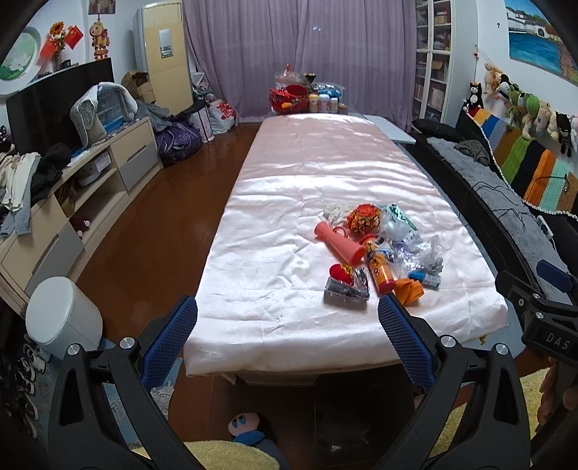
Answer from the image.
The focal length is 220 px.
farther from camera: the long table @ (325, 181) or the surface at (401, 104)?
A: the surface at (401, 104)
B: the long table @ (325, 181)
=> A
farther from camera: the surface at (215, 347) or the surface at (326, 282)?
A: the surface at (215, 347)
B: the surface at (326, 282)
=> B
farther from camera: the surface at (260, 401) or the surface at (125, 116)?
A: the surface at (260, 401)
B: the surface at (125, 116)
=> B
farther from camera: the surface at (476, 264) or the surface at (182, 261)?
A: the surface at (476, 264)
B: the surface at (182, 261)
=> B
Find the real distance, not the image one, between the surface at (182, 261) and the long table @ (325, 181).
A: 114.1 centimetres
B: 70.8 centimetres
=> B
